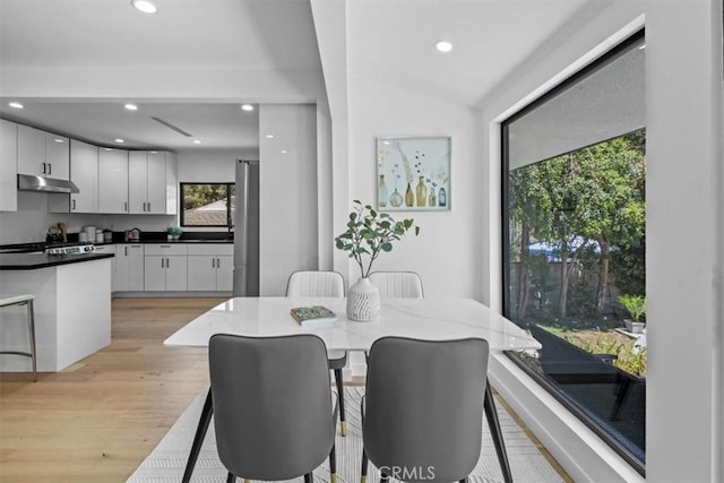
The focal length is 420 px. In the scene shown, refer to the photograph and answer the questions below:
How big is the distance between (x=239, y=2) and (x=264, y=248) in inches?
74.3

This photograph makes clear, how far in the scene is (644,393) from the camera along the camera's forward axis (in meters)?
1.69

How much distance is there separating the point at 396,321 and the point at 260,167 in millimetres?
2093

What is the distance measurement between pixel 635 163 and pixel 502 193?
1602mm

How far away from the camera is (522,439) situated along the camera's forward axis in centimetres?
234

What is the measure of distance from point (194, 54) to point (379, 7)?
1594 millimetres

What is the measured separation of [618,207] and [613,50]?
2.35 ft

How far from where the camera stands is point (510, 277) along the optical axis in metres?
3.25

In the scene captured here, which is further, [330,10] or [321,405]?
[330,10]

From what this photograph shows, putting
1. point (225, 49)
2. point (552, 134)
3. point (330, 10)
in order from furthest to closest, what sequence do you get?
1. point (225, 49)
2. point (552, 134)
3. point (330, 10)

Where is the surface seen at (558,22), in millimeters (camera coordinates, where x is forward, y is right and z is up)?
(2078, 982, 1098)

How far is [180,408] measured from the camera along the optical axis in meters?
2.75

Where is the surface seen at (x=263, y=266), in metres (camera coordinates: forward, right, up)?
(3.62, -0.86, -0.22)

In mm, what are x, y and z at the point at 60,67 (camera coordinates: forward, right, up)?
(3352, -2434, 1406)

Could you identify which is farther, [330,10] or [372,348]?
[330,10]

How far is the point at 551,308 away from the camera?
2564mm

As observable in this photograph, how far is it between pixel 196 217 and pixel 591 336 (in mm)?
6496

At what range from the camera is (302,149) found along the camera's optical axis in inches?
142

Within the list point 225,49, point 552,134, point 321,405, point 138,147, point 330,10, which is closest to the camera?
point 321,405

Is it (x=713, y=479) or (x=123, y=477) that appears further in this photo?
(x=123, y=477)

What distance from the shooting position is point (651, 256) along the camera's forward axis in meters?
1.33

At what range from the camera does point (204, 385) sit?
3186 millimetres

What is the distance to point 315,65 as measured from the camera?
11.0 feet
